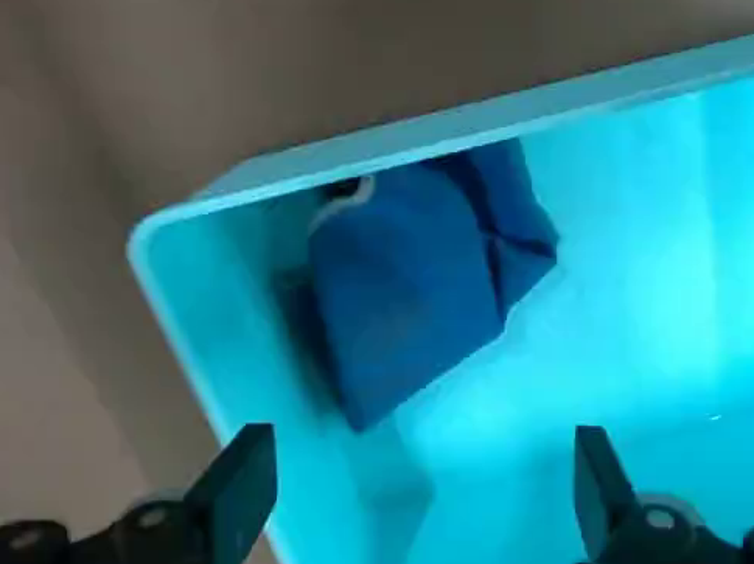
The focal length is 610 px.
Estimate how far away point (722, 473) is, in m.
0.33
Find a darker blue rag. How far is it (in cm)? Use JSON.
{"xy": [420, 269], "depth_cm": 27.3}
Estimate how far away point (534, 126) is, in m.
0.19
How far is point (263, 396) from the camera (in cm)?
24.9
